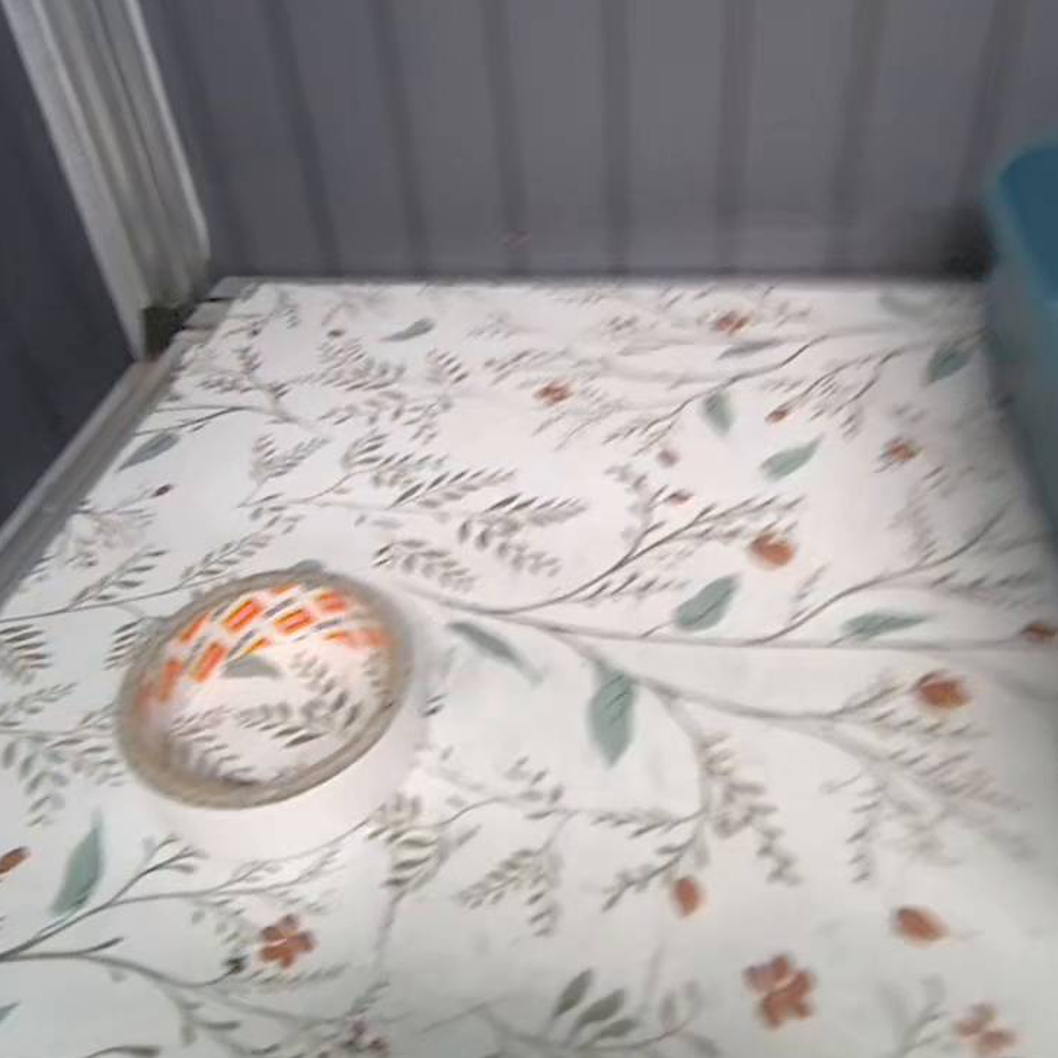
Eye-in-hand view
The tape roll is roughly 8.7 centimetres across.
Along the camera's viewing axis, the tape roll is 31.8 centimetres out.
